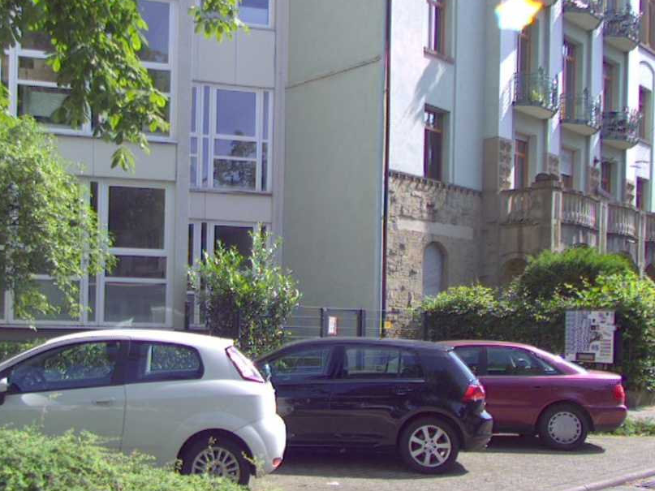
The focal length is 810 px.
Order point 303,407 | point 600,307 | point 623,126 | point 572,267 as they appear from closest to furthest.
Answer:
point 303,407
point 600,307
point 572,267
point 623,126

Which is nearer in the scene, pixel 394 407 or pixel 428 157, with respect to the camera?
pixel 394 407

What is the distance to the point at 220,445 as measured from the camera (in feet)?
22.4

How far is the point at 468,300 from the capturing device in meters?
20.2

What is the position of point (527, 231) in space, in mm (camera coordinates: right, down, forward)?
(5475, -311, 24809)

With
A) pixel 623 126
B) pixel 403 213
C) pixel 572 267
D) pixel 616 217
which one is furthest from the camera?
pixel 623 126

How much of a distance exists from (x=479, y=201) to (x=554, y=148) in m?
4.09

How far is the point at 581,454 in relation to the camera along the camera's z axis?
10800mm

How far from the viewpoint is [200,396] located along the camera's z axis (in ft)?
22.6

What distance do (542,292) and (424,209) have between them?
4059 millimetres

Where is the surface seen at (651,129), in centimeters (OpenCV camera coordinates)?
(1247, -428, 3621)

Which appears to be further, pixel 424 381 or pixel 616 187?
pixel 616 187

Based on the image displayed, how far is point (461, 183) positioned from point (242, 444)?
18305 millimetres

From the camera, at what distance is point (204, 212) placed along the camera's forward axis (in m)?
22.3

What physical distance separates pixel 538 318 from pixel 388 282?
3.88m

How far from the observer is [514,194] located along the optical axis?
25.2 meters

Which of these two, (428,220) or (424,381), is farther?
(428,220)

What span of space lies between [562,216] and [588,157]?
610cm

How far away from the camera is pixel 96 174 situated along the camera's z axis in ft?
51.8

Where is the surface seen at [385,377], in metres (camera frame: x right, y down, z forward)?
(0.71, 1.65, 10.73)

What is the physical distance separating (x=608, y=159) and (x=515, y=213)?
8608 mm

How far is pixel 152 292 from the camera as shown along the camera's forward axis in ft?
53.1

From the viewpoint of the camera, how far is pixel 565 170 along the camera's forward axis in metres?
28.6
